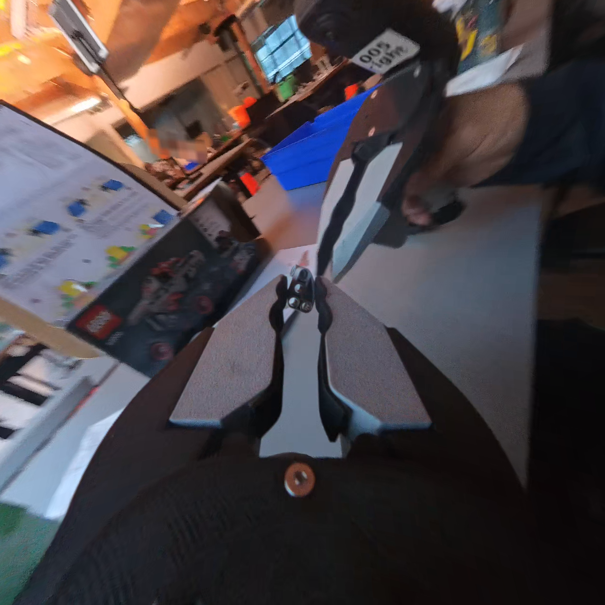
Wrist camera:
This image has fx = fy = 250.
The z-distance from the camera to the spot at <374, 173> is 0.18 m.
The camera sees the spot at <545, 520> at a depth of 0.12 m.
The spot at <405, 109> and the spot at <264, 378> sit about 0.20 m from each other.
